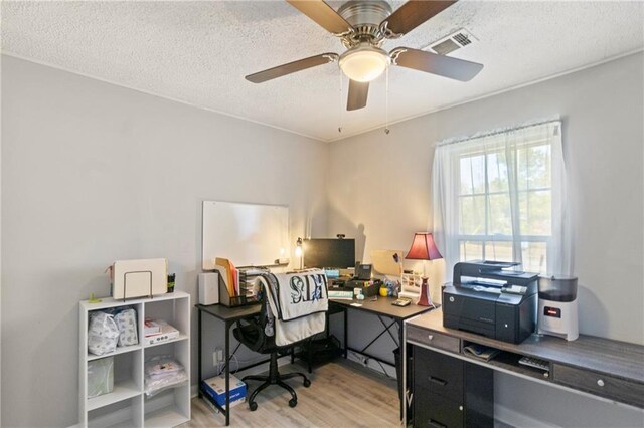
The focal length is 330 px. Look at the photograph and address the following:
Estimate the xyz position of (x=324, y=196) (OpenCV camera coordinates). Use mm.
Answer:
(30, -210, 3926)

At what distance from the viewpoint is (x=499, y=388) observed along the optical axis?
7.96 feet

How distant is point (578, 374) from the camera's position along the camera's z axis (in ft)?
5.36

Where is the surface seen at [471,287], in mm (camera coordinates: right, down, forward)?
(998, 494, 2195)

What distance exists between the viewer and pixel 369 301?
2.84m

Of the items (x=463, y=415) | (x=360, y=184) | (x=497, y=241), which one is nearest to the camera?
(x=463, y=415)

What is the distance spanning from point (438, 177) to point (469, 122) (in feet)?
1.68

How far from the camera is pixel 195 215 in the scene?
2.85 meters

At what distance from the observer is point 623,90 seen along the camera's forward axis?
2025 mm

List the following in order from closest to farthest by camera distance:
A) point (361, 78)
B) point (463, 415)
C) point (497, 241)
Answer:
point (361, 78) < point (463, 415) < point (497, 241)

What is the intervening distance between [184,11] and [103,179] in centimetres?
139

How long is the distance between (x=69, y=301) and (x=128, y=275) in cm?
45

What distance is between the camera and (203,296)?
2754 mm

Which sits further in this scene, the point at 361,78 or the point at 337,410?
the point at 337,410

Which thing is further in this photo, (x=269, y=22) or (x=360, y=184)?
(x=360, y=184)

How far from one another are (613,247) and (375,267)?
1832mm

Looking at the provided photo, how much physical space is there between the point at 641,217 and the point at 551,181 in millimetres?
505

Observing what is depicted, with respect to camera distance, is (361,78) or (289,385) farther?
(289,385)

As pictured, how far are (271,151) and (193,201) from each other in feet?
3.23

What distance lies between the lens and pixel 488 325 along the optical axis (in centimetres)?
198

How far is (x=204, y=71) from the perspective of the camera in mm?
2244

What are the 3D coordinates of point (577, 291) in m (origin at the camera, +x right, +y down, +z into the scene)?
(1.65, 0.50, 2.12)

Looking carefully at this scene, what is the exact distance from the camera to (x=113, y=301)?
2205 mm
